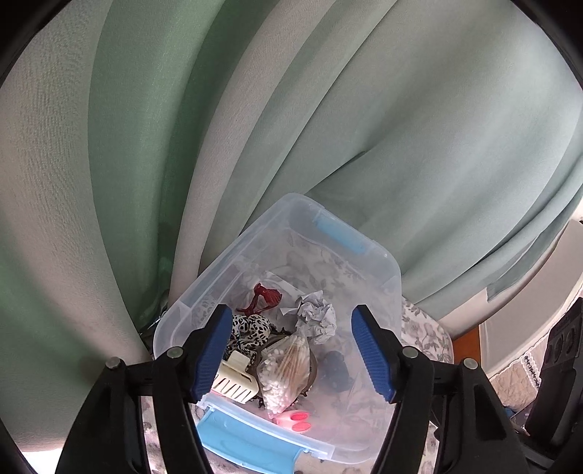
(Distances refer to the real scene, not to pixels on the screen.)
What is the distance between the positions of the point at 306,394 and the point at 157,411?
0.285 meters

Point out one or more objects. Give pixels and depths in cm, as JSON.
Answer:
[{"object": "bin", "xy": [219, 263], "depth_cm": 18.7}]

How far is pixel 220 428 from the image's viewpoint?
0.123 m

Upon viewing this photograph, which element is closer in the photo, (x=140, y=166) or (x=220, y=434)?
(x=220, y=434)

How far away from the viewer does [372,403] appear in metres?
0.309

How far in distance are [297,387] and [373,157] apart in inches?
14.30

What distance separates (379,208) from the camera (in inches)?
15.80

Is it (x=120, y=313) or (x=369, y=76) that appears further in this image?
(x=369, y=76)

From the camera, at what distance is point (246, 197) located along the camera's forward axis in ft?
1.087

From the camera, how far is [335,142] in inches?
13.26

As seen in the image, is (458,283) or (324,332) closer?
(324,332)

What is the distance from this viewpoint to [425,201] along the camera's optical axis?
13.81 inches

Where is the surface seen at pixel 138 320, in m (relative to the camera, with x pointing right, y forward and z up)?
(-0.356, 0.418, -0.163)

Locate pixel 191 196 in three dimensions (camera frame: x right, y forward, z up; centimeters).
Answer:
(-10.5, 21.6, 5.7)

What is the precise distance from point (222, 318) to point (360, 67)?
1.155 feet

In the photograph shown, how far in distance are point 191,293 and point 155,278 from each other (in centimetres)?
32.2

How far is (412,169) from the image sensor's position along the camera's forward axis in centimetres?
32.1

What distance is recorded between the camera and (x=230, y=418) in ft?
0.423
